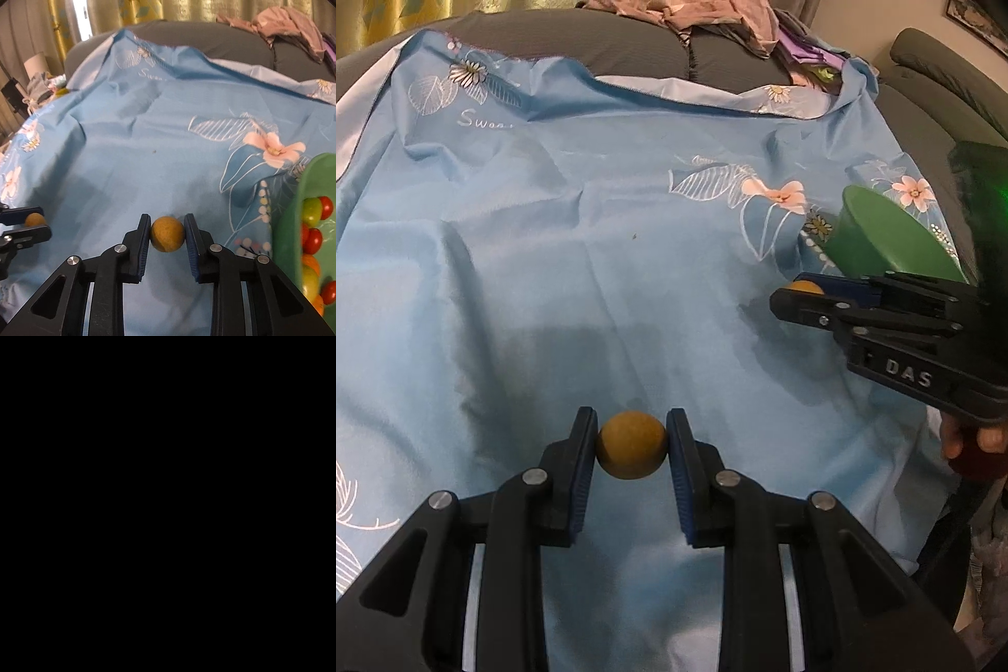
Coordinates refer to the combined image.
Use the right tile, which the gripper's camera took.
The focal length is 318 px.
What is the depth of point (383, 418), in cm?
12.8
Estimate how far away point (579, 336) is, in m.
0.186
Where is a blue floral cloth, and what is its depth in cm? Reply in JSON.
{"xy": [542, 247], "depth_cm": 21.7}
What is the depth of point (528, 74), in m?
0.297
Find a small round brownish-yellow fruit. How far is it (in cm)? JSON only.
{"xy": [632, 445], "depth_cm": 10.1}
